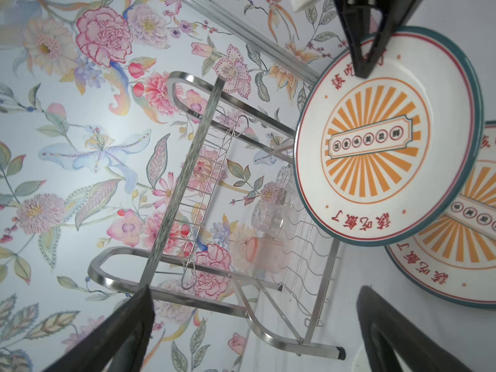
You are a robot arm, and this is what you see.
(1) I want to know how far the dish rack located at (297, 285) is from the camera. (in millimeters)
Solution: Its depth is about 503 mm.
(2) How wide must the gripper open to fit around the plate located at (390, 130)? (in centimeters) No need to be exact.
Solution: My estimate is 19 cm.
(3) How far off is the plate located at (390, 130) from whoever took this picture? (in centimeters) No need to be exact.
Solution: I'd say 21 cm.
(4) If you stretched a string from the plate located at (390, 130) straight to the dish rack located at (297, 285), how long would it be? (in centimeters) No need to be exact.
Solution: My estimate is 41 cm.
